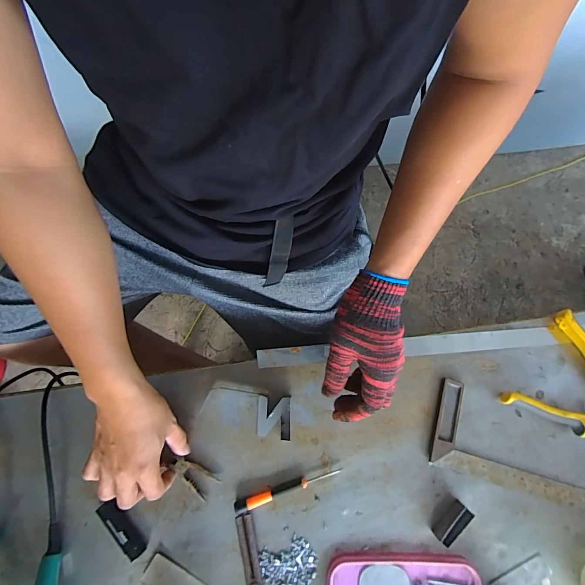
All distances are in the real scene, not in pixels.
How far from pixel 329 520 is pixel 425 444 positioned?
0.524 ft

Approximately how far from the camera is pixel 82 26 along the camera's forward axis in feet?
0.77

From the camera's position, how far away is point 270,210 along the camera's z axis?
39.4 centimetres

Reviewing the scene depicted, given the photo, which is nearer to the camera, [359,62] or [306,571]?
[359,62]

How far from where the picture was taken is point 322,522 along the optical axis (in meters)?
0.44

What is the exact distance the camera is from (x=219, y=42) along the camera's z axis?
231 mm

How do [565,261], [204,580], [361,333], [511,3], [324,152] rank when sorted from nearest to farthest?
[511,3] < [324,152] < [361,333] < [204,580] < [565,261]

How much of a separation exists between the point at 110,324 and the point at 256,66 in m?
0.28

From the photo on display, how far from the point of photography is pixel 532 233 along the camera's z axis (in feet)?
4.33

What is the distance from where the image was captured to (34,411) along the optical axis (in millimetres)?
506

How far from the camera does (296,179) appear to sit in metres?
0.33

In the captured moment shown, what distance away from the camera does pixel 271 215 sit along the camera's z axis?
1.316 ft

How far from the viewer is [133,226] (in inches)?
18.53

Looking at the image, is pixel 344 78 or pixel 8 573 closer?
pixel 344 78

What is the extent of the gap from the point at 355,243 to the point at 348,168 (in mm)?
109

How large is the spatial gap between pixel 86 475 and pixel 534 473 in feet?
1.83

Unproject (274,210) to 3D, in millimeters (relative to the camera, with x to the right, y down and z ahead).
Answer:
(-20, -94, 395)

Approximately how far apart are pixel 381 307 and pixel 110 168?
15.89 inches

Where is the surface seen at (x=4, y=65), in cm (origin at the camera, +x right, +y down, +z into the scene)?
(-19.9, -15.6, 23.7)

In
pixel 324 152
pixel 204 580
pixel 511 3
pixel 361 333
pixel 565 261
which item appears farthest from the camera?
pixel 565 261

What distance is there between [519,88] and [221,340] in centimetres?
111.1

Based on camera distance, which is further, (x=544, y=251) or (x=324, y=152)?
(x=544, y=251)

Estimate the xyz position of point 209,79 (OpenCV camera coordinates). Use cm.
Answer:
(-6.2, -15.9, 25.6)
